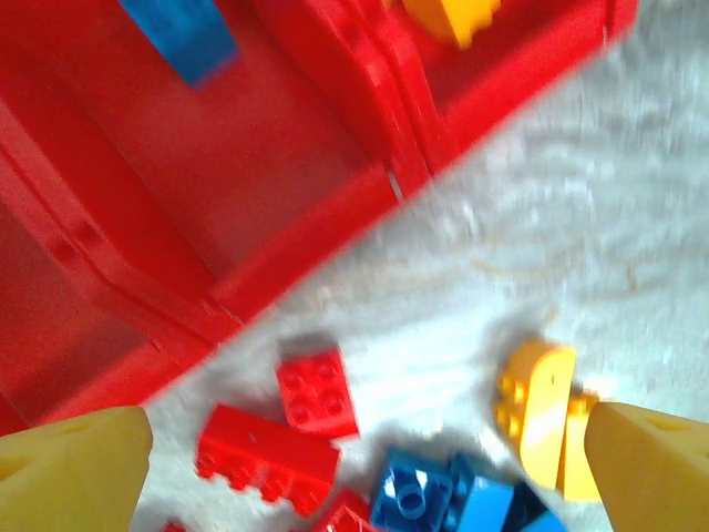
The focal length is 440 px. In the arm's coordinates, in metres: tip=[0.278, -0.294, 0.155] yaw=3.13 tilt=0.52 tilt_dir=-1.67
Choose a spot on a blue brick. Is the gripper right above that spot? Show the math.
Blue brick: pixel (183, 33)
Spot straight below the gripper: (353, 352)
Gap right in the image ≈ -0.074 m
Gap up in the image ≈ 0.141 m
Image right, in the arm's axes = (cos(yaw), sin(yaw)) = (cos(3.13), sin(3.13)) = (-1.000, 0.012)
Image up, in the arm's axes = (-sin(yaw), cos(yaw)) = (-0.012, -1.000)
Move = gap right × image right + gap up × image up = -0.074 × (-1.000, 0.012) + 0.141 × (-0.012, -1.000) = (0.072, -0.142) m
Goal = tip + move = (0.278, -0.294) + (0.072, -0.142) = (0.350, -0.436) m
Length of the move = √(0.072² + (-0.142)²) = 0.159 m
Lined up (within 0.02 m)? 0.159 ≥ 0.02, so no
